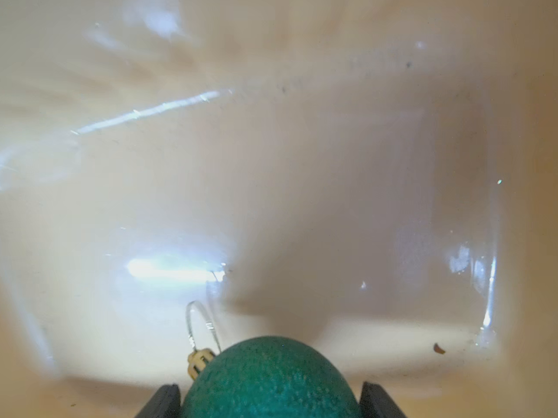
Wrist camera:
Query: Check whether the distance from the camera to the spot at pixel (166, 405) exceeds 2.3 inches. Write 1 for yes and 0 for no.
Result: 1
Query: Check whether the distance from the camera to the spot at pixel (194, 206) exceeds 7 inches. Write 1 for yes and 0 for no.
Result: 0
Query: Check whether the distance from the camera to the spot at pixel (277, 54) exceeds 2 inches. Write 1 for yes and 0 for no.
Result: 1
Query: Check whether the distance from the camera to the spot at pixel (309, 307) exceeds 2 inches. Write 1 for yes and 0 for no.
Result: 1
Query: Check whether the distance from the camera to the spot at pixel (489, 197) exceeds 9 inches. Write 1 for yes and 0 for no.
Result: 0
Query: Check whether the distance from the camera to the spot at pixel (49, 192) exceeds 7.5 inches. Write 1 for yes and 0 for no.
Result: 0
